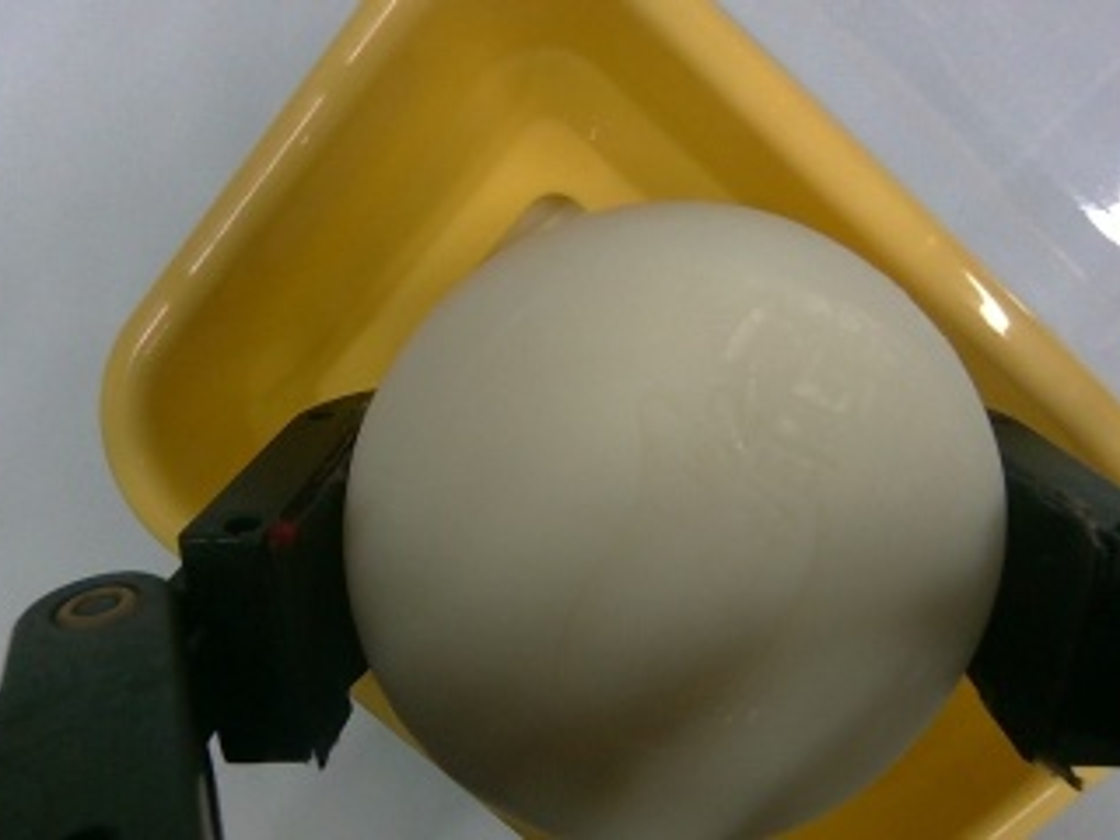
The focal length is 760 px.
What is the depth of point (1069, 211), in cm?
11.6
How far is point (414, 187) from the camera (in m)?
0.108
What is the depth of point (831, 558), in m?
0.070
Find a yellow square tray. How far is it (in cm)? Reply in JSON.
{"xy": [477, 106], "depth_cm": 10.5}
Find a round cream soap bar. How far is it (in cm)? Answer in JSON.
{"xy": [677, 502], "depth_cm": 6.8}
